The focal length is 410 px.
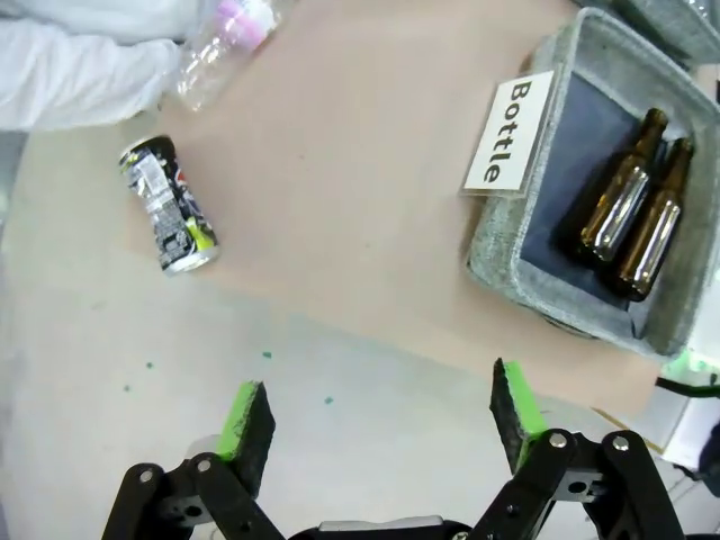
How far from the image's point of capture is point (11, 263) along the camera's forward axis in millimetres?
1139

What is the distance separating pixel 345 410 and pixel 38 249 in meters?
1.236

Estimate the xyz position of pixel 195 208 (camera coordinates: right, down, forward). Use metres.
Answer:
(-0.136, -0.055, 0.315)

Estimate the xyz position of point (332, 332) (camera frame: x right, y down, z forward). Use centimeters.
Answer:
(-8.6, 17.1, 123.2)

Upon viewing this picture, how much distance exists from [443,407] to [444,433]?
9.8cm

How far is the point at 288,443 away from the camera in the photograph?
4.125 ft

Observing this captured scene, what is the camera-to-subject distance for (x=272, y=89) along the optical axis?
1.097 ft

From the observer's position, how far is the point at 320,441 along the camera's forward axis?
1.262 m

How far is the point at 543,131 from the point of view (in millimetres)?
271

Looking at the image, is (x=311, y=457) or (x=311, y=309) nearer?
(x=311, y=309)

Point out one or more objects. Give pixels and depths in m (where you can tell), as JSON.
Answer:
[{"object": "clear plastic bottle", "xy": [219, 51]}, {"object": "dark can", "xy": [170, 207], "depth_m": 0.295}]

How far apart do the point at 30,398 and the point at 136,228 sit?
1496 millimetres

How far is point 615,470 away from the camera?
0.077 meters

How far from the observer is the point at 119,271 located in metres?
1.178

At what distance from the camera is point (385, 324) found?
1.178ft

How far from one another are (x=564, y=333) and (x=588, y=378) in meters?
0.065

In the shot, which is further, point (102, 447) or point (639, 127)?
point (102, 447)
